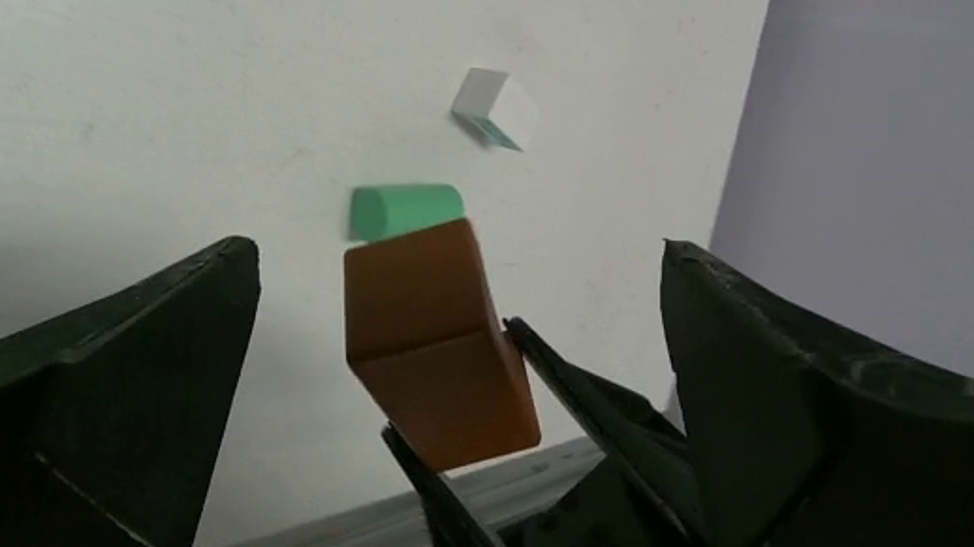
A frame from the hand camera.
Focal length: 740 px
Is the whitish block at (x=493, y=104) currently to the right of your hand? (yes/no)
yes

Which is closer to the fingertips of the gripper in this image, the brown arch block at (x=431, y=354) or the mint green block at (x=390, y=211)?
brown arch block

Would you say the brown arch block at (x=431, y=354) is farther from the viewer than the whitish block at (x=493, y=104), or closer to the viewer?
closer

